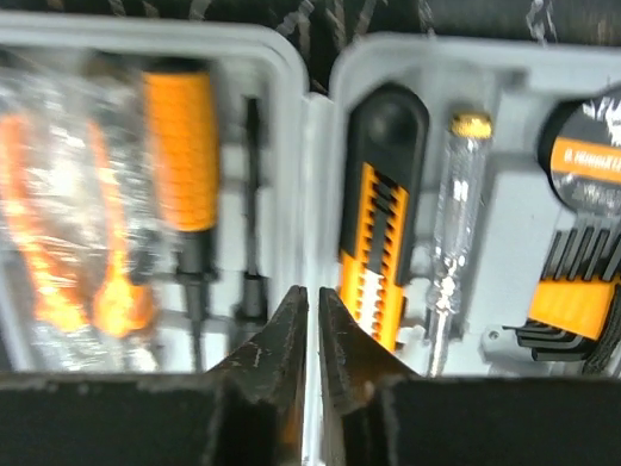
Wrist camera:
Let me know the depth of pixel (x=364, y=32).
The camera sees pixel (x=364, y=32) at a depth of 15.4 cm.
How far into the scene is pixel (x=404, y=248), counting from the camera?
The image puts pixel (x=404, y=248) at a depth of 16.3 cm.
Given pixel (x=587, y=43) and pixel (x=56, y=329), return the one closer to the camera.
Between pixel (x=587, y=43) and pixel (x=56, y=329), the lens is nearest to pixel (x=587, y=43).
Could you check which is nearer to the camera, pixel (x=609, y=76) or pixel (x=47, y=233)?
Between pixel (x=609, y=76) and pixel (x=47, y=233), the one closer to the camera is pixel (x=609, y=76).
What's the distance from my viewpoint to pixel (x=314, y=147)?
The depth at pixel (x=314, y=147) is 14.8 cm.
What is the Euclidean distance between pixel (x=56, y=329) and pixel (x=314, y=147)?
A straight line from pixel (x=56, y=329) to pixel (x=314, y=147) would be 13.4 cm long.
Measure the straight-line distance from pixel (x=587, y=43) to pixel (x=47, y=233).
Pixel (x=587, y=43) and pixel (x=47, y=233) sit about 19.6 cm from each other.
